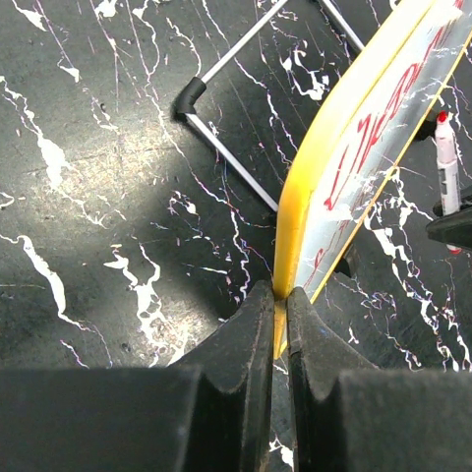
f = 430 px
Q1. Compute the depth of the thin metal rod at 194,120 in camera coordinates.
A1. 27.8 cm.

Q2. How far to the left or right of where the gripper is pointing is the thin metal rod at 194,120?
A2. Left by 5.8 cm.

